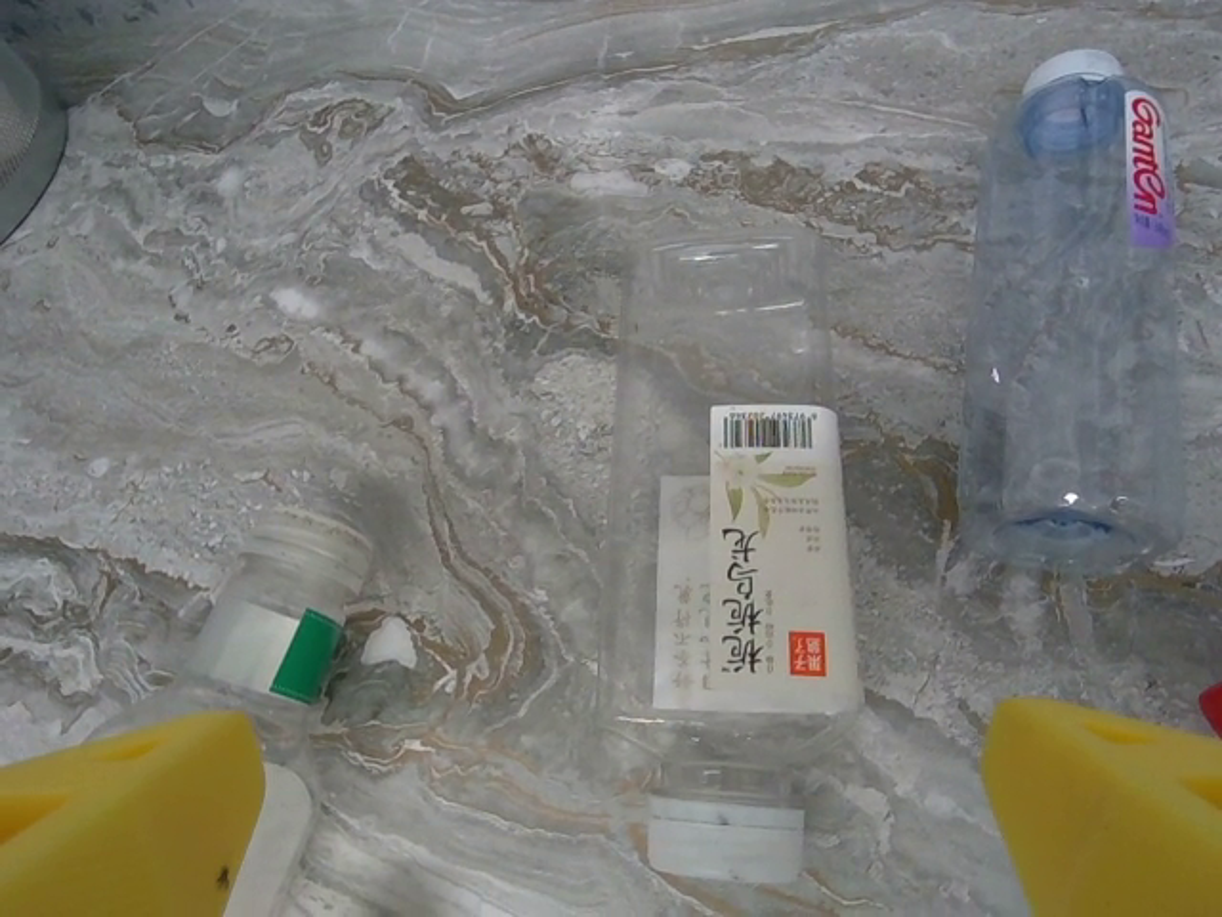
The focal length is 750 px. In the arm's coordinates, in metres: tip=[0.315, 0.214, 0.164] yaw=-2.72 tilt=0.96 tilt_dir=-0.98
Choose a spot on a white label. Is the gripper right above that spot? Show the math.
White label: at (736, 574)
Spot straight below the gripper: (724, 798)
Offset right in the image ≈ 0.009 m
Offset up in the image ≈ 0.053 m
Image right, in the arm's axes = (cos(yaw), sin(yaw)) = (cos(-2.72), sin(-2.72)) = (-0.912, -0.409)
Image up, in the arm's axes = (-sin(yaw), cos(yaw)) = (0.409, -0.912)
Move = offset right × image right + offset up × image up = 0.009 × (-0.912, -0.409) + 0.053 × (0.409, -0.912) = (0.013, -0.052) m
Goal = tip + move = (0.315, 0.214) + (0.013, -0.052) = (0.328, 0.162) m
Length of the move = √(0.013² + (-0.052)²) = 0.054 m
Lined up (within 0.02 m)? 0.054 ≥ 0.02, so no
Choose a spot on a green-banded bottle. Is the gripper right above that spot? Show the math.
Green-banded bottle: at (277, 621)
Spot straight below the gripper: (724, 798)
Offset right in the image ≈ -0.134 m
Offset up in the image ≈ 0.053 m
Image right, in the arm's axes = (cos(yaw), sin(yaw)) = (cos(-2.72), sin(-2.72)) = (-0.912, -0.409)
Image up, in the arm's axes = (-sin(yaw), cos(yaw)) = (0.409, -0.912)
Move = offset right × image right + offset up × image up = -0.134 × (-0.912, -0.409) + 0.053 × (0.409, -0.912) = (0.144, 0.006) m
Goal = tip + move = (0.315, 0.214) + (0.144, 0.006) = (0.459, 0.220) m
Length of the move = √(0.144² + 0.006²) = 0.144 m
Lined up (within 0.02 m)? 0.144 ≥ 0.02, so no
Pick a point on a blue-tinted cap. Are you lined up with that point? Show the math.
Blue-tinted cap: at (1074, 69)
Spot straight below the gripper: (724, 798)
Offset right in the image ≈ 0.139 m
Offset up in the image ≈ 0.220 m
Image right, in the arm's axes = (cos(yaw), sin(yaw)) = (cos(-2.72), sin(-2.72)) = (-0.912, -0.409)
Image up, in the arm's axes = (-sin(yaw), cos(yaw)) = (0.409, -0.912)
Move = offset right × image right + offset up × image up = 0.139 × (-0.912, -0.409) + 0.220 × (0.409, -0.912) = (-0.037, -0.257) m
Goal = tip + move = (0.315, 0.214) + (-0.037, -0.257) = (0.278, -0.043) m
Length of the move = √((-0.037)² + (-0.257)²) = 0.260 m
Lined up (within 0.02 m)? 0.260 ≥ 0.02, so no
